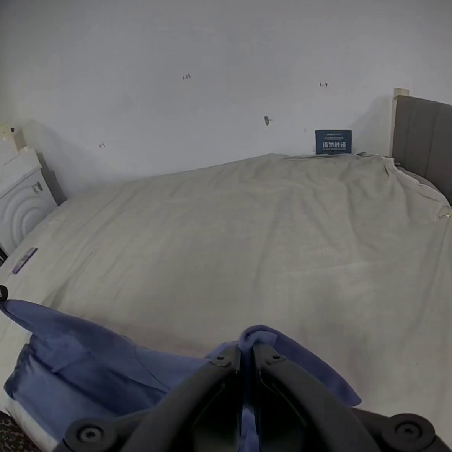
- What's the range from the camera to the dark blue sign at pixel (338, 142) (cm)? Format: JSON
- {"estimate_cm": 91.3}
